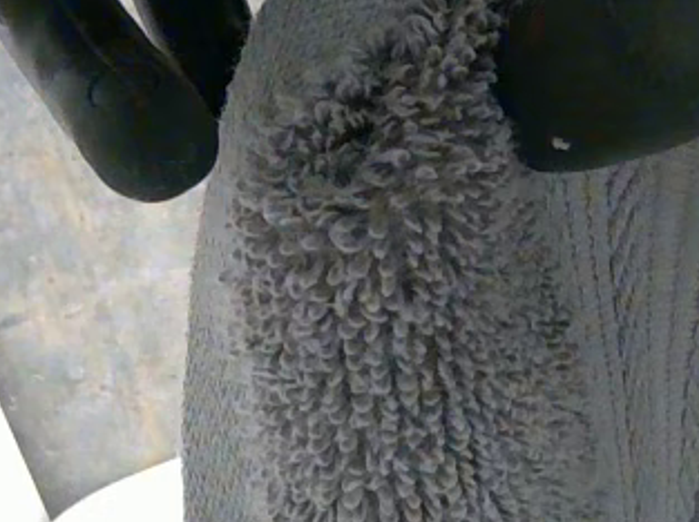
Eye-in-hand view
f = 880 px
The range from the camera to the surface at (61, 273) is 25 in.
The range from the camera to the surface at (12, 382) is 25 in.
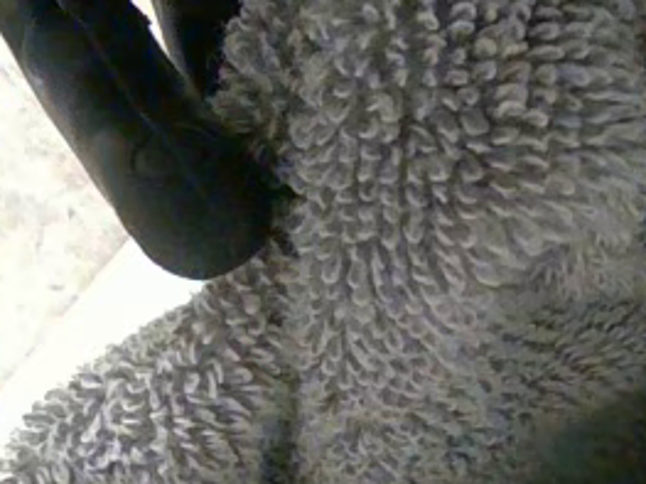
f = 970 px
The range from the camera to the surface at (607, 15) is 3 in.
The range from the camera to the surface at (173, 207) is 4 in.
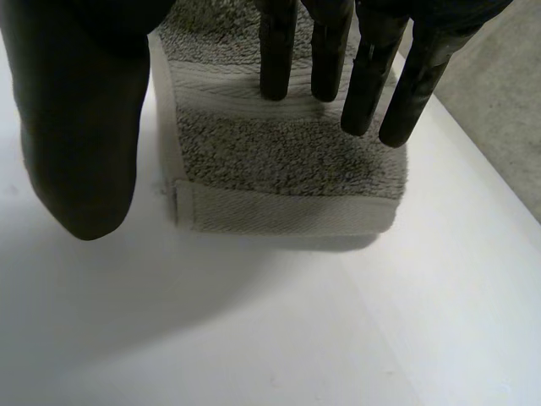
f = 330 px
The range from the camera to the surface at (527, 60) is 21 in.
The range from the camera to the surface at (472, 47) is 23 in.
